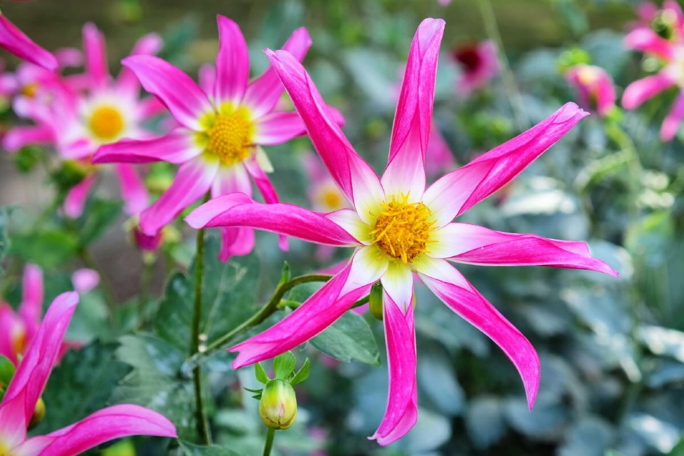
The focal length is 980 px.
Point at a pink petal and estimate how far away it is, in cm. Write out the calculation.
Location: (512, 249)
Edges: (436, 239), (616, 272)
Apparent span = sqrt((616 - 436)^2 + (272 - 239)^2) = 183 px
Actual span: about 5.3 cm
Depth = focal length * actual span / apparent span = 980 * 5.3 / 183 = 28.4 cm
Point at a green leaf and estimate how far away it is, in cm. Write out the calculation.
Location: (216, 298)
Edges: (160, 336), (258, 261)
Apparent span = sqrt((258 - 160)^2 + (336 - 261)^2) = 123 px
Actual span: about 4.4 cm
Depth = focal length * actual span / apparent span = 980 * 4.4 / 123 = 35.1 cm
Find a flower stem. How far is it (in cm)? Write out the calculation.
Location: (196, 340)
Edges: (205, 196), (206, 444)
Apparent span = sqrt((206 - 205)^2 + (444 - 196)^2) = 248 px
Actual span: about 7.9 cm
Depth = focal length * actual span / apparent span = 980 * 7.9 / 248 = 31.2 cm
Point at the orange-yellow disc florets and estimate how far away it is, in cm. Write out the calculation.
Location: (403, 229)
Edges: (394, 257), (412, 202)
Apparent span = sqrt((412 - 394)^2 + (257 - 202)^2) = 58 px
Actual span: about 1.8 cm
Depth = focal length * actual span / apparent span = 980 * 1.8 / 58 = 30.4 cm
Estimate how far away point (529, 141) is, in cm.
27.9
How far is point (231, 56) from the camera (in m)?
0.319
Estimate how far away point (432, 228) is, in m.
0.302
